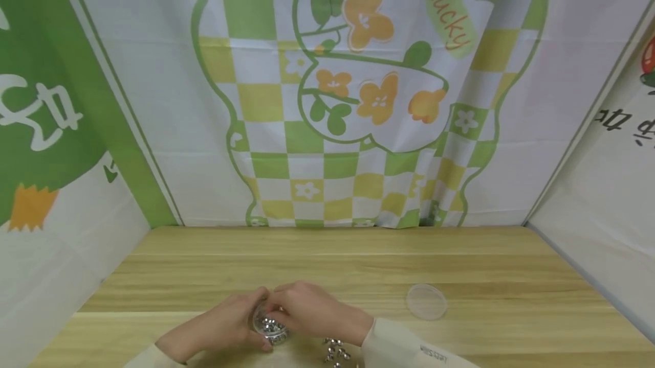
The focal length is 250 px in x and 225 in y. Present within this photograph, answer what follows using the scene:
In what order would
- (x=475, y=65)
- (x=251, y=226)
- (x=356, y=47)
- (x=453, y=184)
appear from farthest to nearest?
(x=251, y=226) → (x=453, y=184) → (x=475, y=65) → (x=356, y=47)

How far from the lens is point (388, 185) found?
0.574 metres

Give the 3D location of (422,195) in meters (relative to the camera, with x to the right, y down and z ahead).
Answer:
(0.221, 0.036, 0.638)

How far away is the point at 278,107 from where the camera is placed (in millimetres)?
452

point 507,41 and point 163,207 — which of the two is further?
point 163,207

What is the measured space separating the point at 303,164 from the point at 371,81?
0.217m

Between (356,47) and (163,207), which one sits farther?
(163,207)

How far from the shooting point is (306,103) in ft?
1.485

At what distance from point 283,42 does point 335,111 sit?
14.7 cm

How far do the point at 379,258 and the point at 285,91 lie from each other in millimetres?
429

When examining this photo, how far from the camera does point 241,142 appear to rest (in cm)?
48.4

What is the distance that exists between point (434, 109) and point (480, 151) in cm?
16.9

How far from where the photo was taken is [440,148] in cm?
60.2

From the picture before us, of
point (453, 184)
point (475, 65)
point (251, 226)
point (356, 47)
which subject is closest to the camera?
point (356, 47)

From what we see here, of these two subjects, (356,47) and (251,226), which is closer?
(356,47)

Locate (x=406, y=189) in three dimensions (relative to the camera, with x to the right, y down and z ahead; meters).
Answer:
(0.164, 0.015, 0.582)

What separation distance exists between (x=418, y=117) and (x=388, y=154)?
102mm

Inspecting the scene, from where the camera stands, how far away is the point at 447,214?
64.4cm

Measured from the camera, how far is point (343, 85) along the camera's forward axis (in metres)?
0.436

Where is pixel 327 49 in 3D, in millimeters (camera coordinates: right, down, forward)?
(-12, -240, 405)

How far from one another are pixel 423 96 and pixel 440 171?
0.240 meters

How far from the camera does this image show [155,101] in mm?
457

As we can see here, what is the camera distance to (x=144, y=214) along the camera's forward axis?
633 mm
